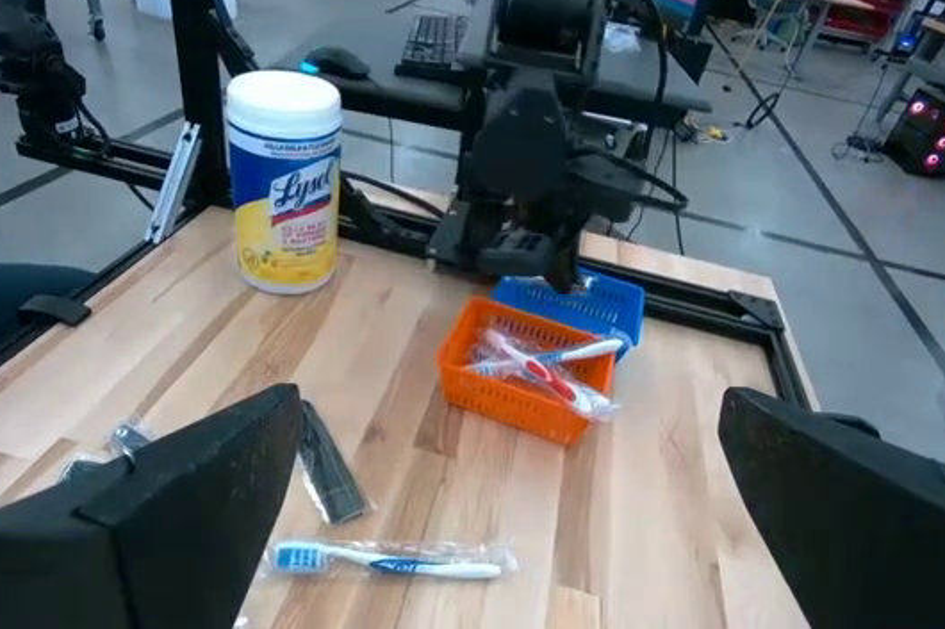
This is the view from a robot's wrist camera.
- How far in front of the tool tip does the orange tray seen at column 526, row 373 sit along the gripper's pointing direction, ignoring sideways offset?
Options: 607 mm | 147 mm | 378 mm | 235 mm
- 378 mm
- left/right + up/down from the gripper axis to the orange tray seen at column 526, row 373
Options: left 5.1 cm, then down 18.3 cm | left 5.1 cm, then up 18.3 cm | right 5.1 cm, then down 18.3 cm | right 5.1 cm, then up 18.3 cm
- right 5.1 cm, then down 18.3 cm
